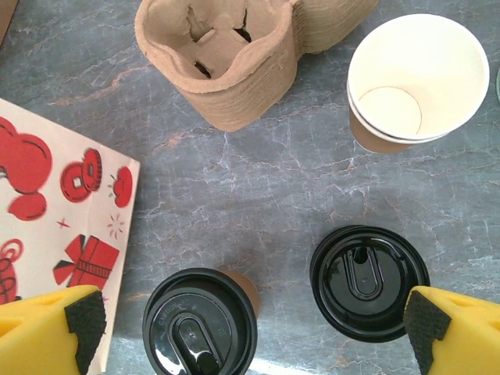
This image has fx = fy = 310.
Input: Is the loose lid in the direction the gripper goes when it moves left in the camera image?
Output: no
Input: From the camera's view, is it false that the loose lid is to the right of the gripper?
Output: no
